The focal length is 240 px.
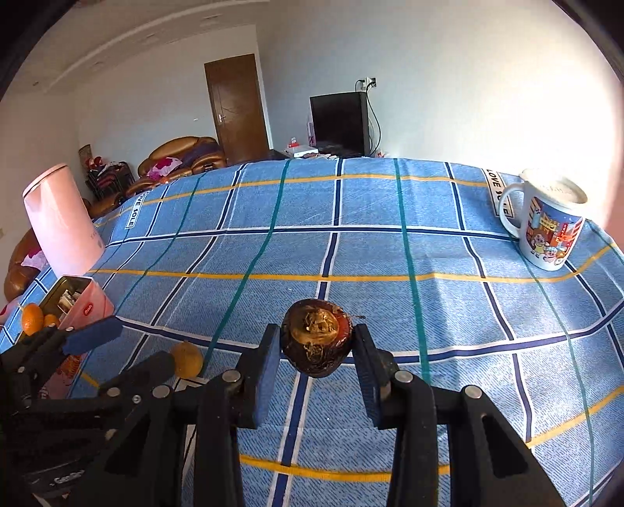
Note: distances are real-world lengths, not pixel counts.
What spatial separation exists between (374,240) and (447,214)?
0.345 ft

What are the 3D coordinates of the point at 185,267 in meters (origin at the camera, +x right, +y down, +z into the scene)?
(-0.155, -0.002, 0.256)

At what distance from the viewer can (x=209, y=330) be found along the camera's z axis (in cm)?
18.3

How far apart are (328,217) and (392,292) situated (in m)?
0.13

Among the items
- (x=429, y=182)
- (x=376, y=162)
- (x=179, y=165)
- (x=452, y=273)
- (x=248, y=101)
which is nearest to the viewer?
(x=452, y=273)

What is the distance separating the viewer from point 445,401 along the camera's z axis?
2.49 inches

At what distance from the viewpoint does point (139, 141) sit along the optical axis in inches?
108.76

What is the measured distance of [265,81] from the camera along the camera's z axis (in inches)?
120.17

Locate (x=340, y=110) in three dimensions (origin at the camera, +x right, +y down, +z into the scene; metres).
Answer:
(0.178, -1.094, 1.392)

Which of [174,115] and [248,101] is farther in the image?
[248,101]

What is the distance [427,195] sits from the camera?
269mm

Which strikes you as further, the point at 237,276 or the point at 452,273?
the point at 237,276

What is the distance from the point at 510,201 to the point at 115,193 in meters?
3.96

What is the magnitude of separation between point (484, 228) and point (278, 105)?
370.6 centimetres

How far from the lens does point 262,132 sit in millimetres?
3783

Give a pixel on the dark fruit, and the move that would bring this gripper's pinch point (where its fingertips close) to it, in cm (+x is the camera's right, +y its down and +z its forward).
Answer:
(317, 340), offset (0.0, -0.4, -2.2)

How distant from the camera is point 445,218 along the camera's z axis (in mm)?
256

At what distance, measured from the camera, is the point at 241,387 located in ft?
0.24
